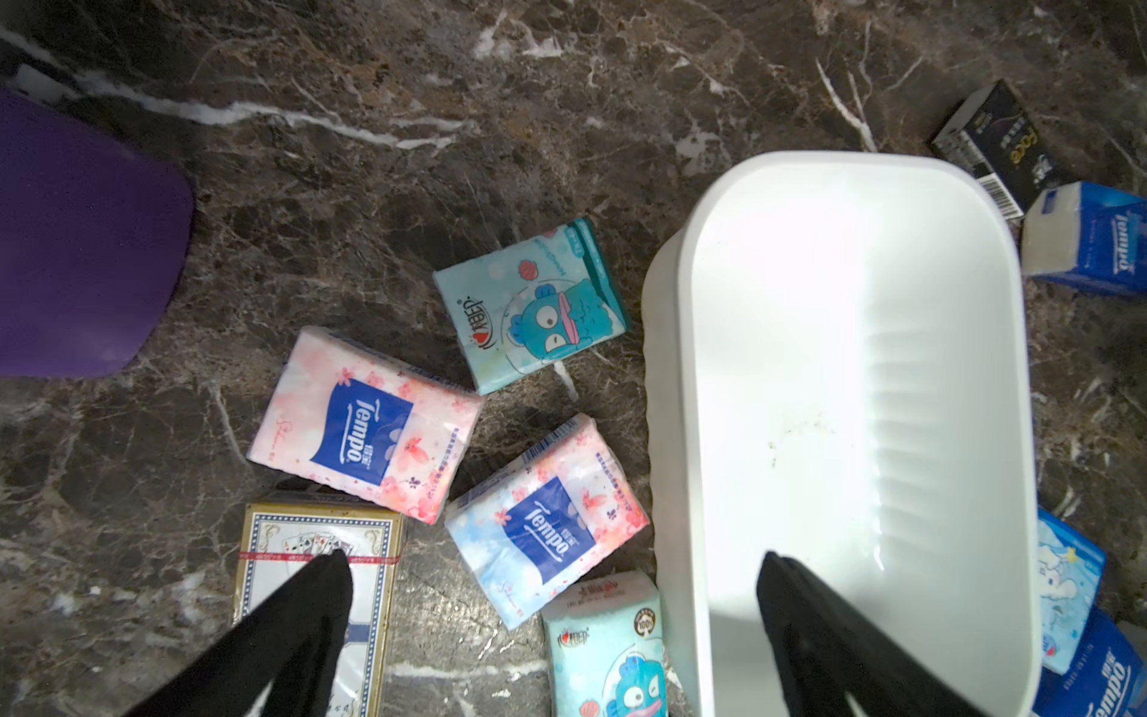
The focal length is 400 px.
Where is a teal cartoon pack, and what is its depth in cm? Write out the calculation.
Location: (531, 300)
Edge pixels: (458, 334), (610, 275)
Size in the image = sqrt((610 - 458)**2 + (334 - 275)**2) = 163 px
True size ~ 6.9 cm
Distance from the camera = focal length * true size / size in the image = 400 * 6.9 / 163 = 16.9 cm
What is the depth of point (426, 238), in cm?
18.9
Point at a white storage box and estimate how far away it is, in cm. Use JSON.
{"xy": [834, 302], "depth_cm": 23.1}
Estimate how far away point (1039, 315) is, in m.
0.27
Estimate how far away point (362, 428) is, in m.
0.15
